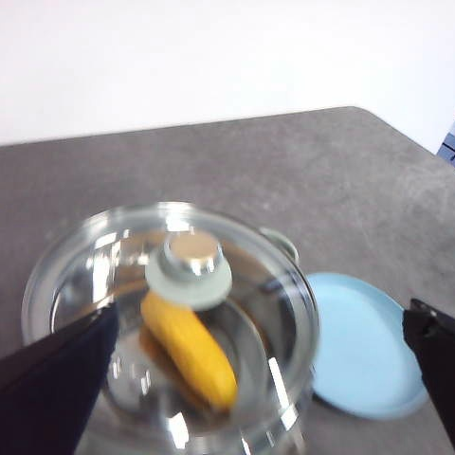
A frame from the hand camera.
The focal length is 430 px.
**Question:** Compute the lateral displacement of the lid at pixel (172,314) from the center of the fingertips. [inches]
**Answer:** 3.4 in to the left

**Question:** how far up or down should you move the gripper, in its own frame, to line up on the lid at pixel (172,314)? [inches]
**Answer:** 5.9 in down

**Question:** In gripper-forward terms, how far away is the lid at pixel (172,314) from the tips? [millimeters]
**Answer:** approximately 241 mm

